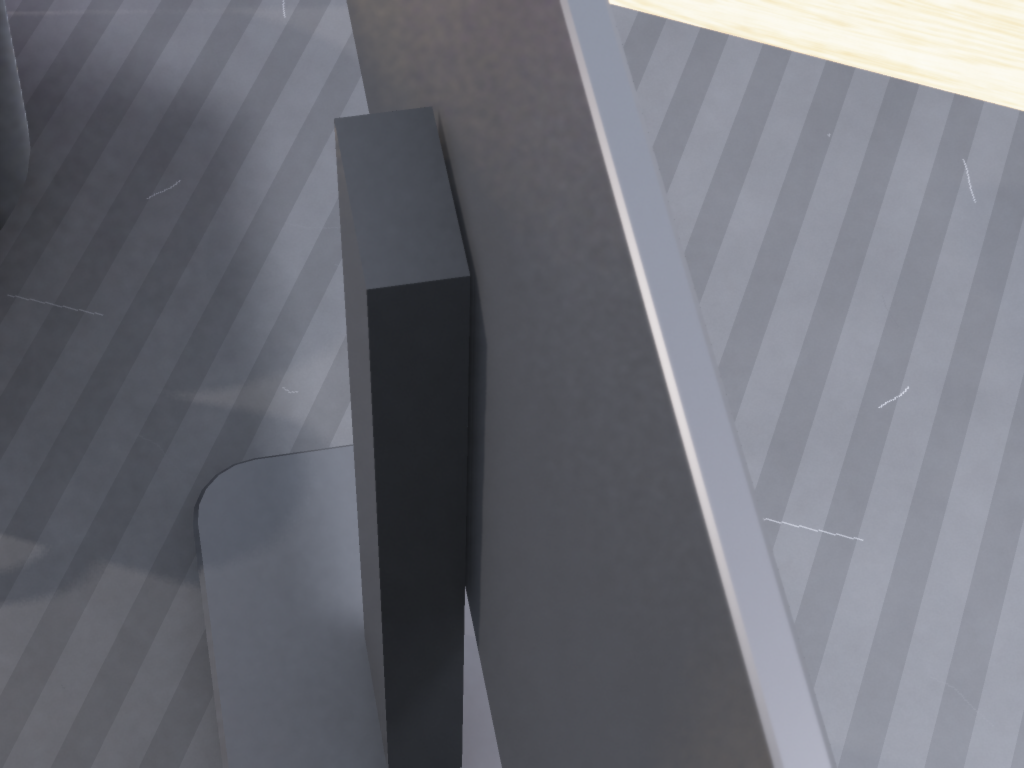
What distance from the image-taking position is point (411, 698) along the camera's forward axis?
0.70 metres

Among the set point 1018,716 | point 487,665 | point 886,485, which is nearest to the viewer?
point 487,665

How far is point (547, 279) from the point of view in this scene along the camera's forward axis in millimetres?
418

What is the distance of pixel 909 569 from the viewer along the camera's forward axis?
809 mm

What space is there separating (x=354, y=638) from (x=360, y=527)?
86 mm

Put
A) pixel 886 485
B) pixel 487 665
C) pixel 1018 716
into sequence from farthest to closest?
pixel 886 485
pixel 1018 716
pixel 487 665

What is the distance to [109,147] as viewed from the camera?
0.92 metres

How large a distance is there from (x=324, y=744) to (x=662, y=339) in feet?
1.50

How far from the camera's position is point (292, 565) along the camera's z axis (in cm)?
79.2

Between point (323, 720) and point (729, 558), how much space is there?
474 millimetres

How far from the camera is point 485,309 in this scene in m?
0.52

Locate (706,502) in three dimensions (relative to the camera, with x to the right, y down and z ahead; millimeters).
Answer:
(27, 16, 307)

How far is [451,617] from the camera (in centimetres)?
66.2

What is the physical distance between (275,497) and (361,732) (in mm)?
101

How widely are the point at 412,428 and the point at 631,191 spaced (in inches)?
9.66

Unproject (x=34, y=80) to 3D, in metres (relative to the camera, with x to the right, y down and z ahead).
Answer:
(-0.202, -0.129, 0.937)

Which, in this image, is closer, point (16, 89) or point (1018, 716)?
point (1018, 716)

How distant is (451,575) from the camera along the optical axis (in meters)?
0.64

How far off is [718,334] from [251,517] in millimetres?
200

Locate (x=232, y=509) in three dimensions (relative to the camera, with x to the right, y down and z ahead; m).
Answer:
(-0.102, 0.046, 0.805)

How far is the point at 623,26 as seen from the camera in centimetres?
96.4

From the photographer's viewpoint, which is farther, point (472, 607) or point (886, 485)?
point (886, 485)
